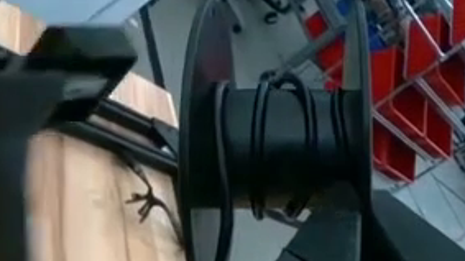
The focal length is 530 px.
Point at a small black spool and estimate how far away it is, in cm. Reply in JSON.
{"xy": [288, 130], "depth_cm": 12.4}
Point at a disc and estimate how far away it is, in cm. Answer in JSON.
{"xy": [201, 114], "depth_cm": 12.0}
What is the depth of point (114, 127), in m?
0.69
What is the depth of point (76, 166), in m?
0.60
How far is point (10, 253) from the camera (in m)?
0.17
